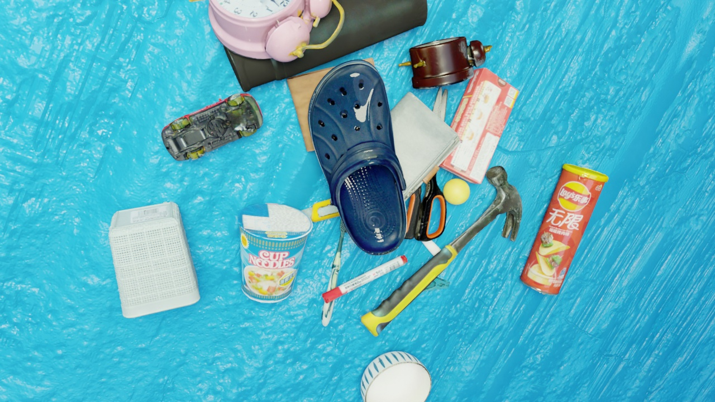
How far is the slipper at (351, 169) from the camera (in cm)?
63.8
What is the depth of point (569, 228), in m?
0.826
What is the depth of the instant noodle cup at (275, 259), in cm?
68.8
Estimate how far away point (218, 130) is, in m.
0.600
